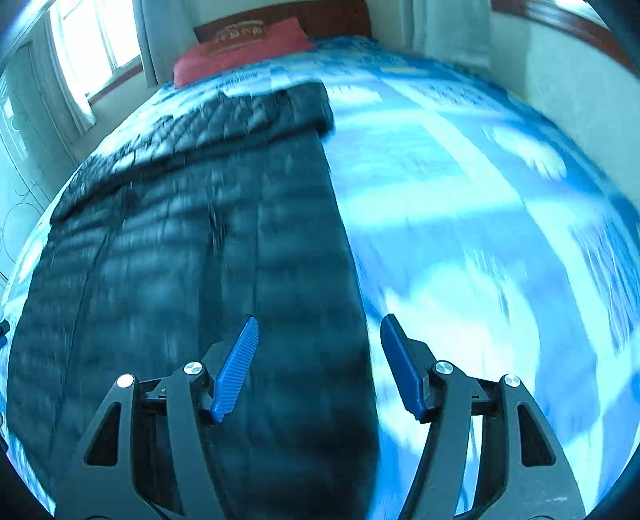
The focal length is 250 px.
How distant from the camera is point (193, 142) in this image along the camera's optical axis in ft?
0.78

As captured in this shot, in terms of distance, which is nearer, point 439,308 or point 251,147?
point 439,308

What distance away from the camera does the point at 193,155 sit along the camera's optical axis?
0.23m

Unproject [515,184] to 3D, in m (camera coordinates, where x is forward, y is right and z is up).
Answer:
(0.189, 0.206, 0.079)

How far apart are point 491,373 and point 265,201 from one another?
200mm

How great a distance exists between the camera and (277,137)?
236mm

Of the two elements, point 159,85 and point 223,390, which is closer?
point 223,390

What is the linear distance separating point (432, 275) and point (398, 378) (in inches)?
3.57

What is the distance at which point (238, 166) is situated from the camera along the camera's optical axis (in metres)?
0.22

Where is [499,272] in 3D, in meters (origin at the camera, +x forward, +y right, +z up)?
(0.142, 0.129, -0.009)

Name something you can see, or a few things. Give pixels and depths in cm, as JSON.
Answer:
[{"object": "jacket", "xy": [208, 248], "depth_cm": 16.4}, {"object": "bedspread", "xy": [480, 224], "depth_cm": 16.8}]

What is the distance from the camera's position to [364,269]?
0.526 feet

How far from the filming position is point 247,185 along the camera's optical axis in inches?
7.86

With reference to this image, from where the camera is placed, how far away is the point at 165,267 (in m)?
0.16

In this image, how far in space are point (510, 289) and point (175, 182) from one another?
0.32m

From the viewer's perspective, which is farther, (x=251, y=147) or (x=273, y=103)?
(x=273, y=103)

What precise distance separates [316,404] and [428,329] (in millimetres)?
78

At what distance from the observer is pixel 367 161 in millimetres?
232
